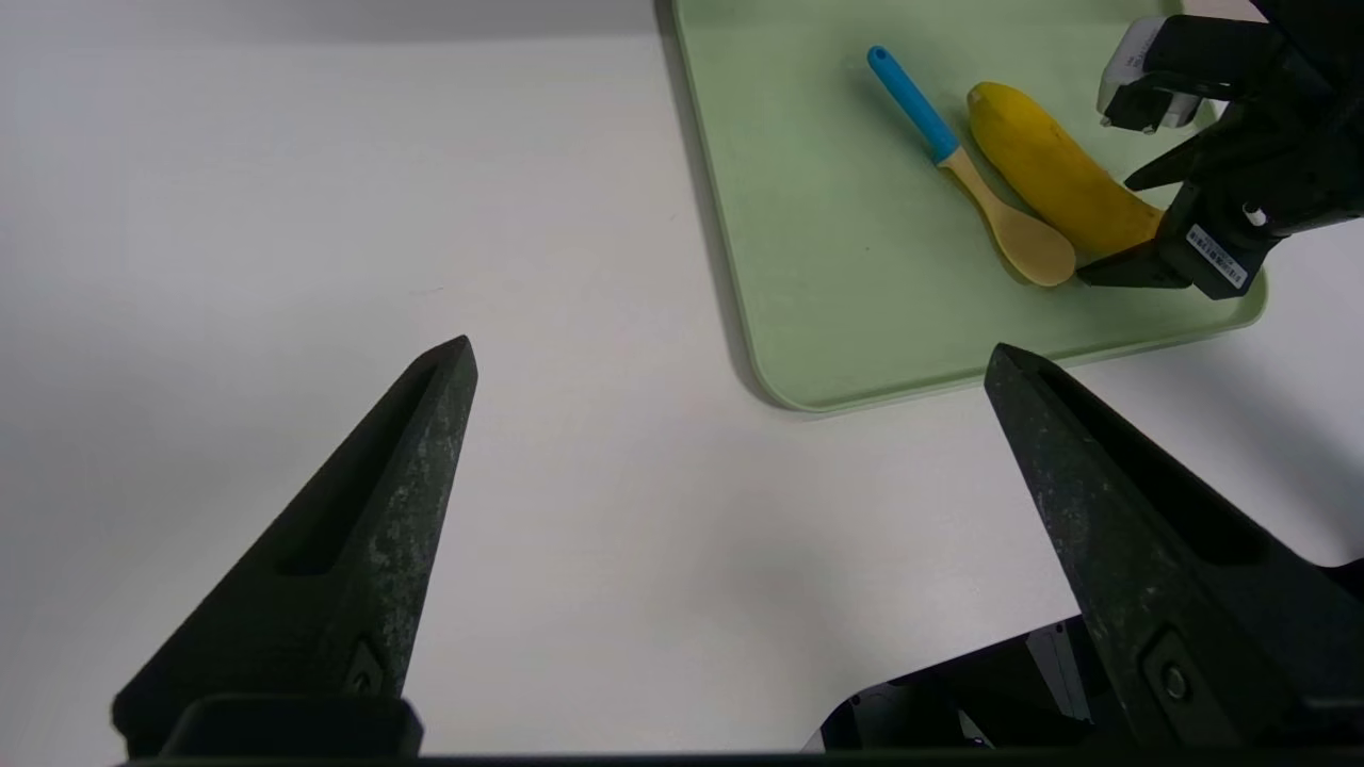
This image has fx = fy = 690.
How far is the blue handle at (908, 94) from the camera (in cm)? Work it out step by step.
Real size ≈ 7.6 cm
Edge pixels: (876, 46), (950, 156)
Size in pixels = √((950 - 876)² + (156 - 46)²) = 133 px
Distance = focal length × real size / size in pixels = 690 × 7.6 / 133 = 39.4 cm
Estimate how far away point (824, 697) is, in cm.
34.0
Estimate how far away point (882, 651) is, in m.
0.352
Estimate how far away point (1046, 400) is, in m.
0.107
